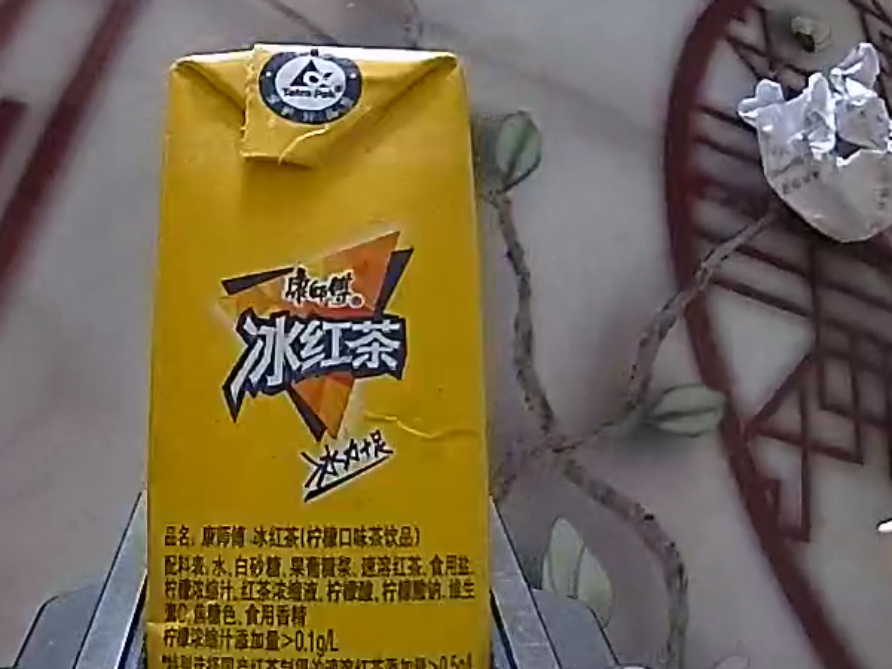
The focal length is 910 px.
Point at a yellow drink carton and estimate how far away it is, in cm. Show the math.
Pixel: (321, 488)
Endpoints: (146, 590), (489, 590)
Span in the image = 489 - 146 = 343 px
True span ≈ 3.5 cm
Depth = focal length * true span / span in the image = 910 * 3.5 / 343 = 9.3 cm
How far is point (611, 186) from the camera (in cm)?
28.2
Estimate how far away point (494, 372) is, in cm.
24.1
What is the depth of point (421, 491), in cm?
9.1
